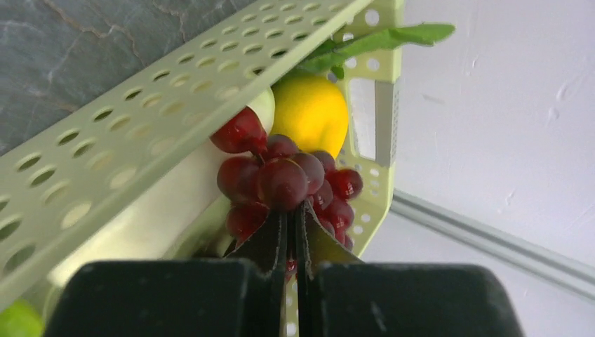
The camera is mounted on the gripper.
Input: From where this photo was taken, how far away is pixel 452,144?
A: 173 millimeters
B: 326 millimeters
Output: B
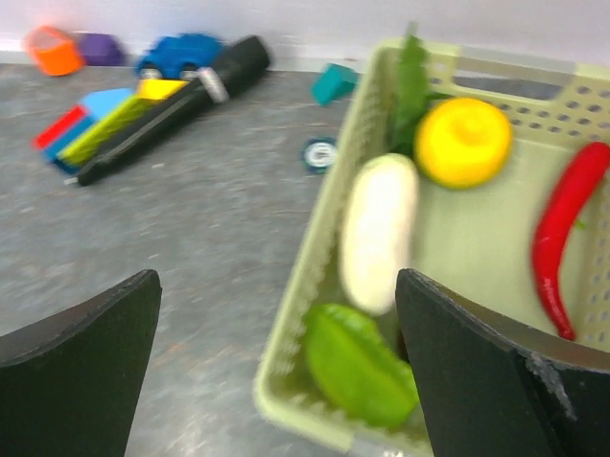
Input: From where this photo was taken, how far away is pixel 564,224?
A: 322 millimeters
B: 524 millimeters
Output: A
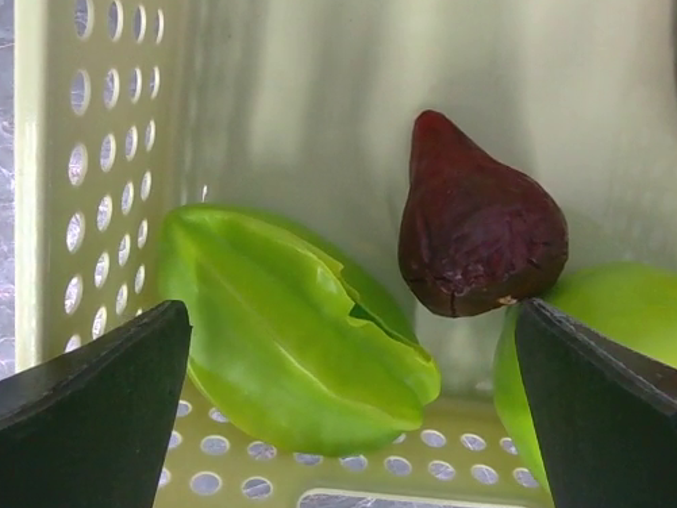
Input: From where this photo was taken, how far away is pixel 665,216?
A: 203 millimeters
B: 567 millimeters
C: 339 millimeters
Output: A
